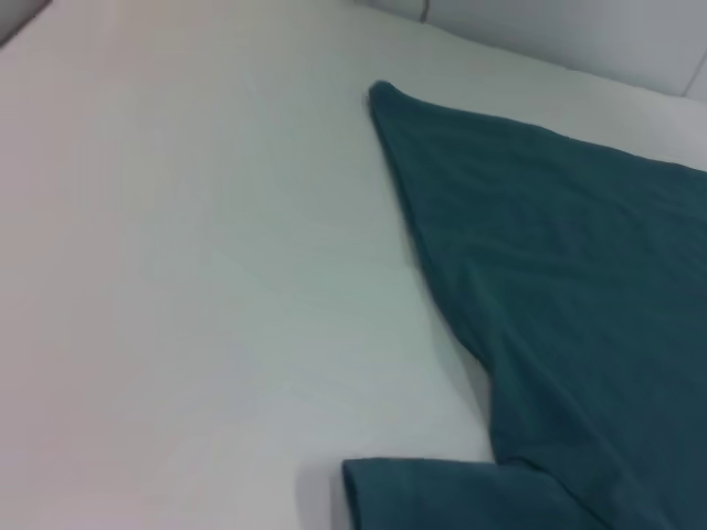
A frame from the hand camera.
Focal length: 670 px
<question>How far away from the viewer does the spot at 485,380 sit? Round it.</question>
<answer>33 centimetres.</answer>
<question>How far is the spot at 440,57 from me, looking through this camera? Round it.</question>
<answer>80 centimetres.</answer>
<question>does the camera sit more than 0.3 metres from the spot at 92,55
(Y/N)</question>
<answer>Y.</answer>
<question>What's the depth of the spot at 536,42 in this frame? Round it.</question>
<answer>92 centimetres.</answer>
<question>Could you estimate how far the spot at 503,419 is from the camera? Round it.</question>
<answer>31 centimetres.</answer>
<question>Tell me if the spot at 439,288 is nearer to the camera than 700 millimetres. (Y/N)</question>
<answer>Y.</answer>
